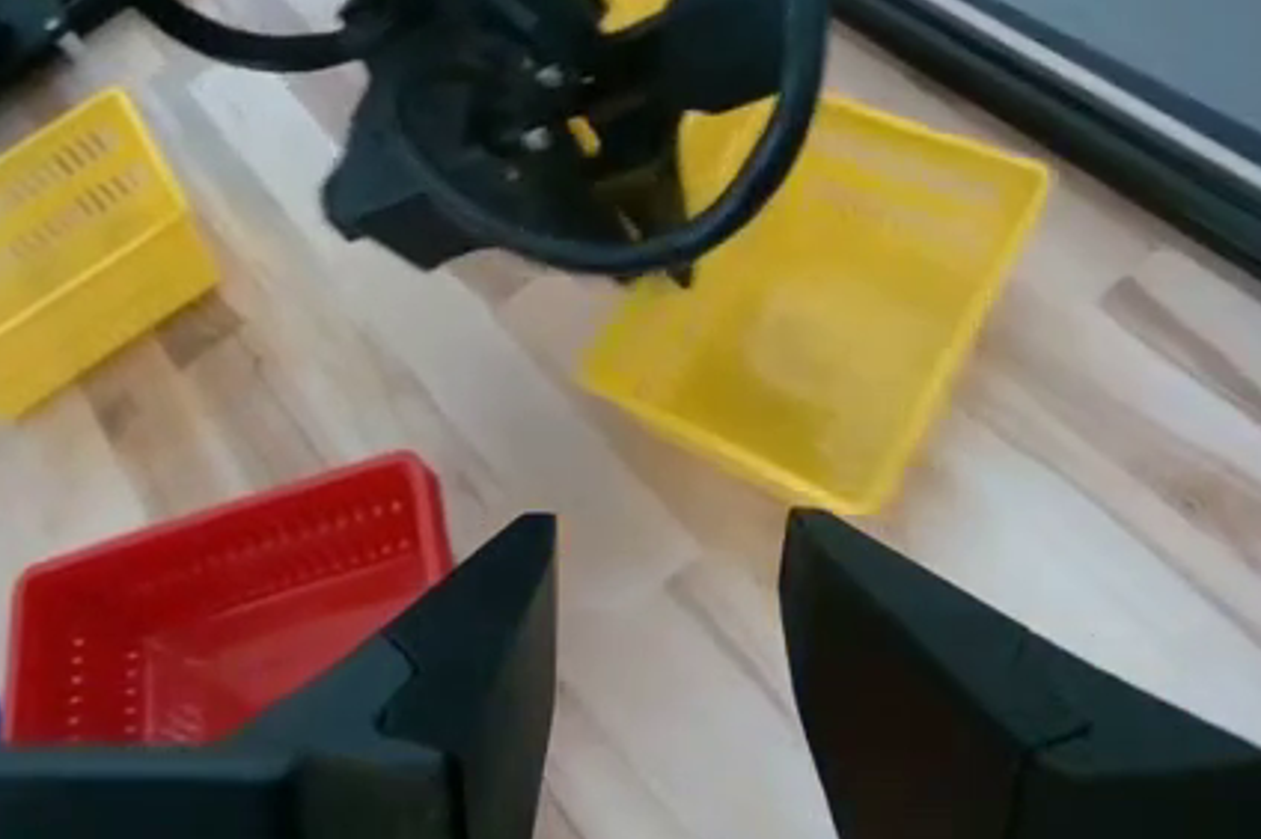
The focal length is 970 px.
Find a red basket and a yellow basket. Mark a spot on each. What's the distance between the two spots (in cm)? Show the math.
Red basket: pixel (176, 623), depth: about 37.3 cm
Yellow basket: pixel (46, 260), depth: about 52.0 cm
Offset in the image plane: about 20.8 cm
Depth offset = 52.0 - 37.3 = 14.7 cm
Straight-line distance = sqrt(offset in the image plane^2 + depth offset^2) = sqrt(20.8^2 + 14.7^2) = 25.5 cm
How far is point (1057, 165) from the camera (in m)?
0.414
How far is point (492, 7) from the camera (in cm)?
26.3
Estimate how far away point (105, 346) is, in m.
0.471
